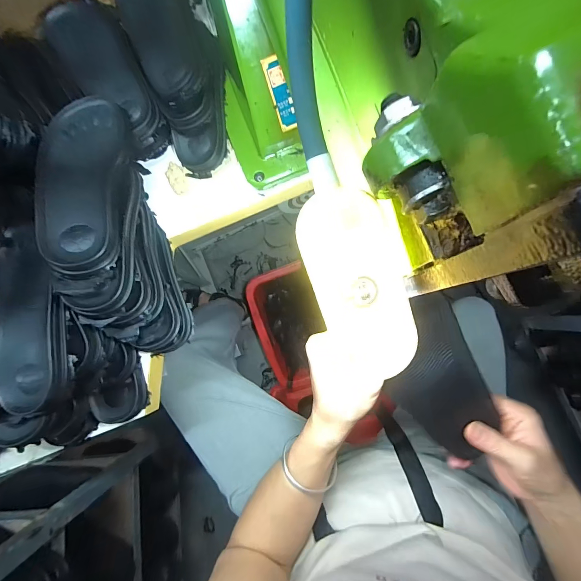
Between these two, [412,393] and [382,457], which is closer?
[412,393]

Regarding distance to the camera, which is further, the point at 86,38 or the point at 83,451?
the point at 83,451

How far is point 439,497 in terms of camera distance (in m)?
0.376

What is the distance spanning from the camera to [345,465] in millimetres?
435

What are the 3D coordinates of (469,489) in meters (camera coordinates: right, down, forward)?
(0.232, 0.258, 0.409)

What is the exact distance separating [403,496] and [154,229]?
0.446 m

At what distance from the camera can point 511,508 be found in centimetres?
41.0

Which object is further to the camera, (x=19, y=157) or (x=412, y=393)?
(x=19, y=157)

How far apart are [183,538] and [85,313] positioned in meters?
1.055

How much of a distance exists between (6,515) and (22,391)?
0.513 metres

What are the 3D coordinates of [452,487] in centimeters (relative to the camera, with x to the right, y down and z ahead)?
(20.7, 25.1, 40.0)

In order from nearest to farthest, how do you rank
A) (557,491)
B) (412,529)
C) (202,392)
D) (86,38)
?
(557,491) → (412,529) → (86,38) → (202,392)

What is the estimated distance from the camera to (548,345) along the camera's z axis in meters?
0.914

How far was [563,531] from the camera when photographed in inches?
11.91

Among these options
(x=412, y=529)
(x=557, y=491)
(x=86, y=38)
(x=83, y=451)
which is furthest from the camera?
(x=83, y=451)

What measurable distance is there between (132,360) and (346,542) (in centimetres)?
31.0

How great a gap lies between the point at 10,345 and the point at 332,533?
1.280ft

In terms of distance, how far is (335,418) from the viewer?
270 millimetres

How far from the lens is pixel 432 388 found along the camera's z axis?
0.301 metres

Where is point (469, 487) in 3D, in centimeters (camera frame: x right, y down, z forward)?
(23.5, 25.8, 41.1)

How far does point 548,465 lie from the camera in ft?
0.965

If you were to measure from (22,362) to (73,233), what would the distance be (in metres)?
0.138

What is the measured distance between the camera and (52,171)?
0.319 m
